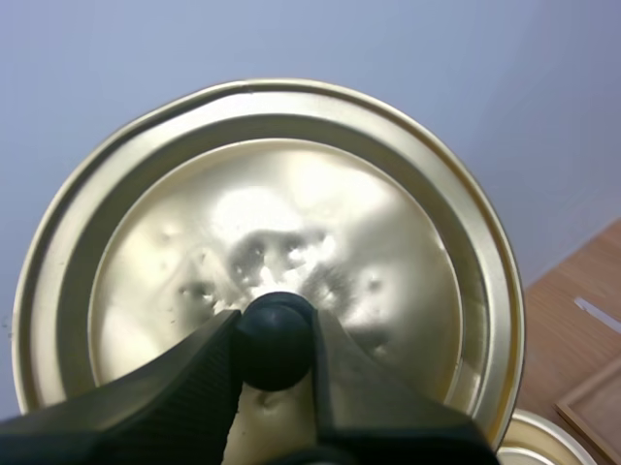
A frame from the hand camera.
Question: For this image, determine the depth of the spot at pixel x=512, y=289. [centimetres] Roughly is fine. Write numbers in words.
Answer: fourteen centimetres

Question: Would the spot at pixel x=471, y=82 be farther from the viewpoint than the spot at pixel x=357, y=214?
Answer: yep

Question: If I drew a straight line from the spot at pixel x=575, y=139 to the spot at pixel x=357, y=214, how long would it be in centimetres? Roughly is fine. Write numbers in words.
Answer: forty-three centimetres

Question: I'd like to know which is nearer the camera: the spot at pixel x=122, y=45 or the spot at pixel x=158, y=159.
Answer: the spot at pixel x=158, y=159

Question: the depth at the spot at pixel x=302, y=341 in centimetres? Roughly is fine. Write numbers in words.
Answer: twelve centimetres

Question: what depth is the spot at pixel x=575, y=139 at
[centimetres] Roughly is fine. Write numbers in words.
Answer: forty-four centimetres

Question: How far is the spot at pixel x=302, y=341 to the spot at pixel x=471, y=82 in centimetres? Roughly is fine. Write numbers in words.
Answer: thirty-three centimetres

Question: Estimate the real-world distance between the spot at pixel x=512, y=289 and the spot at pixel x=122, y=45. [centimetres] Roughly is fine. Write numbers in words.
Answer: twenty-seven centimetres

